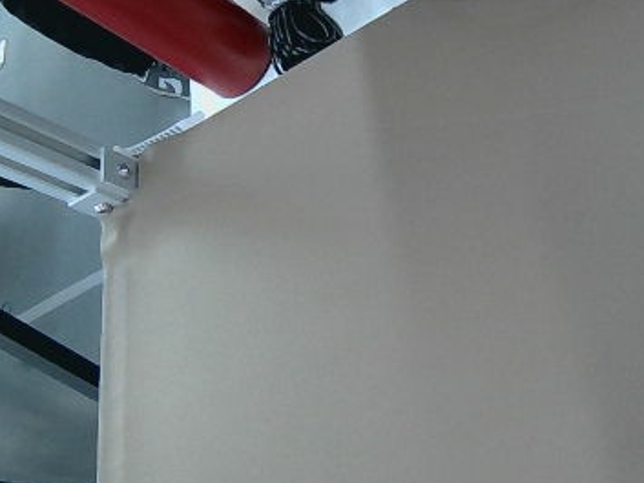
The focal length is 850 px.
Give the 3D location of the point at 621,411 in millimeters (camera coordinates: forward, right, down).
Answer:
(305, 110, 63)

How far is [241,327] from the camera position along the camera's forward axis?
44.7 centimetres

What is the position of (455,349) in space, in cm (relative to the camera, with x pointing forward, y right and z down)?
(36.0, 5.7, 4.6)

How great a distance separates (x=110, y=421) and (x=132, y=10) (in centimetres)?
24.7

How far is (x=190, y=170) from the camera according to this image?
51.2 centimetres

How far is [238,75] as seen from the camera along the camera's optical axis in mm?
594

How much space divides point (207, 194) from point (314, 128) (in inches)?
3.15

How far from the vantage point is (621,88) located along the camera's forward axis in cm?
34.4

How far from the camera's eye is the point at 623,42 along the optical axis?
1.150ft

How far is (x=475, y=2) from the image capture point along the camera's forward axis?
412 millimetres

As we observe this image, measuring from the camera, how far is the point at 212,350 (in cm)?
45.5

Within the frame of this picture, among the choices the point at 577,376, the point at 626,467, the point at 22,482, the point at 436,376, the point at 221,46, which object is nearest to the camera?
the point at 626,467

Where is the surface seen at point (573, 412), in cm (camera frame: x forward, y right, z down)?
(31.7, 9.6, 6.6)

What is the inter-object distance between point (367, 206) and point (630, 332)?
15.1 centimetres

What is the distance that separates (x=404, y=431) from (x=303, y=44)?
289mm

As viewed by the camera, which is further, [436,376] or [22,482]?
[22,482]

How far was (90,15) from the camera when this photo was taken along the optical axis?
0.539 m

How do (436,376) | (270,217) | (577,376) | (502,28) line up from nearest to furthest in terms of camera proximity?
(577,376) < (436,376) < (502,28) < (270,217)

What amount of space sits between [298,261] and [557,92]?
0.155 meters

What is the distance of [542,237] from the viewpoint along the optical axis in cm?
34.8

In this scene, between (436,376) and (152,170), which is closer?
(436,376)

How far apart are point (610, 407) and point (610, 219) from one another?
7.5 cm

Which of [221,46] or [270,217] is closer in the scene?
[270,217]
